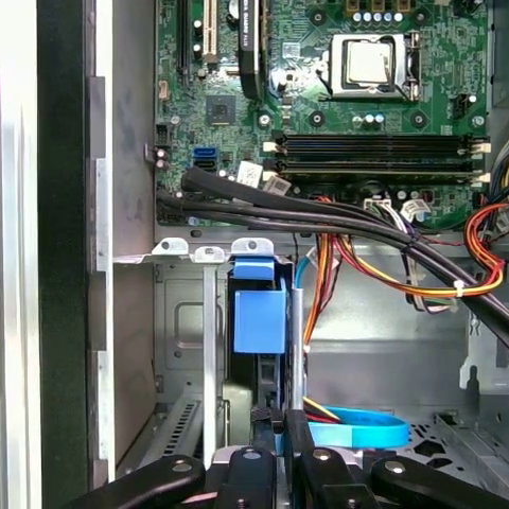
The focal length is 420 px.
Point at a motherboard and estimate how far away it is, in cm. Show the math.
Pixel: (338, 95)
Endpoints: (155, 114), (486, 114)
Apparent size = 486 - 155 = 331 px
Actual size ~ 24.6 cm
Distance = focal length * actual size / apparent size = 420 * 24.6 / 331 = 31.2 cm
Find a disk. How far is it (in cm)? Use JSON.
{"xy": [261, 316], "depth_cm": 17.4}
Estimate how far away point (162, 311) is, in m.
0.330
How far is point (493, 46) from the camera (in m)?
0.310
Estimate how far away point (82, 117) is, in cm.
15.7
